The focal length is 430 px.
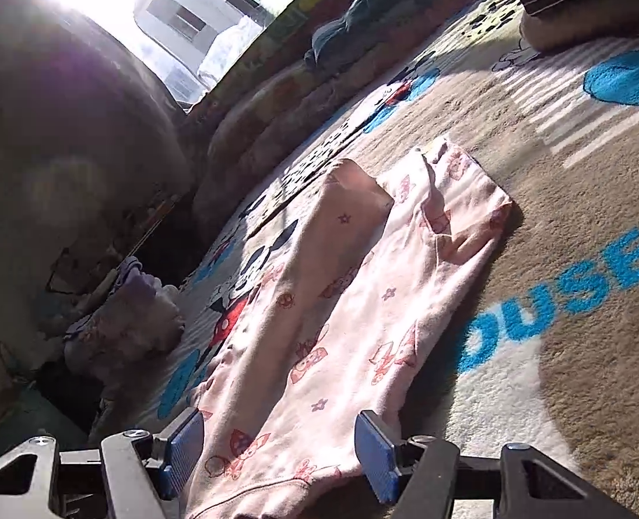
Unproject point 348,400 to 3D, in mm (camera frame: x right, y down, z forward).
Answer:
(17, 78, 233)

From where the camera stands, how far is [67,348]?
690 millimetres

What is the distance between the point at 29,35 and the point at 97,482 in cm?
250.6

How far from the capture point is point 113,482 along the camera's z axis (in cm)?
6.7

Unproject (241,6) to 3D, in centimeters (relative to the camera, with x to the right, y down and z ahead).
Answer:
(-31.6, -115.1, 169.5)

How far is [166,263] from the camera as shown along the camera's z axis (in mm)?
1867

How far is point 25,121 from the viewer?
1.980 metres

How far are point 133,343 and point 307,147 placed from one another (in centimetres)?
75.9

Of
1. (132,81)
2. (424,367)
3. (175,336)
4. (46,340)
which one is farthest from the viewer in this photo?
(132,81)

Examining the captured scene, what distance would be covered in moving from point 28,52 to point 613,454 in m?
2.597

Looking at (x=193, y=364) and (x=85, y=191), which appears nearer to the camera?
(x=193, y=364)

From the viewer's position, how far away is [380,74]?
120.1 centimetres

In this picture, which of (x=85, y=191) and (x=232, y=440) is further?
(x=85, y=191)

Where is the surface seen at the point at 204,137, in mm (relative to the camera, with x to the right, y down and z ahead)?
(-520, -581, 1923)

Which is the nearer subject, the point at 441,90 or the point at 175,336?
the point at 441,90

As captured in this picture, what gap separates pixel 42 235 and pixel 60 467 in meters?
2.357

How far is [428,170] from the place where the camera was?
375 millimetres

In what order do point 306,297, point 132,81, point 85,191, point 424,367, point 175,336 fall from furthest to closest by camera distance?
point 85,191 > point 132,81 > point 175,336 > point 306,297 > point 424,367

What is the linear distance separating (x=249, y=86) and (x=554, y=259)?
179.8cm

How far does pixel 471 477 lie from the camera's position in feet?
0.271

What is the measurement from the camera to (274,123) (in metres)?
1.474

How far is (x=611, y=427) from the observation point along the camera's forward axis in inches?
4.55

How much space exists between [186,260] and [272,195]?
980 millimetres
